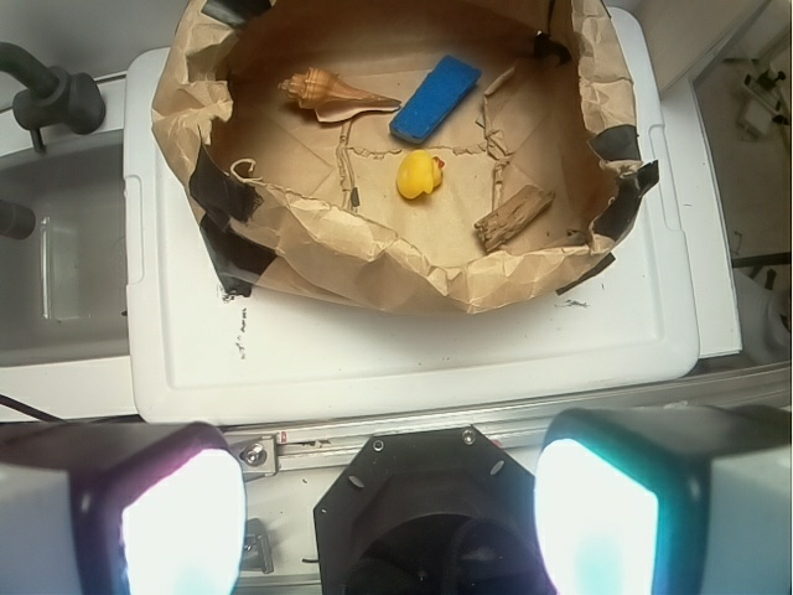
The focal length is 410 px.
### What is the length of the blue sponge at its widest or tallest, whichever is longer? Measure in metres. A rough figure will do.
0.07 m or so.

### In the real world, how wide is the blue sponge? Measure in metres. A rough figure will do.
I'd estimate 0.03 m.

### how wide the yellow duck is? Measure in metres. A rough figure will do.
Roughly 0.03 m.

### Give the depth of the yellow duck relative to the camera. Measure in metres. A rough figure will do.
The camera is 0.27 m from the yellow duck.

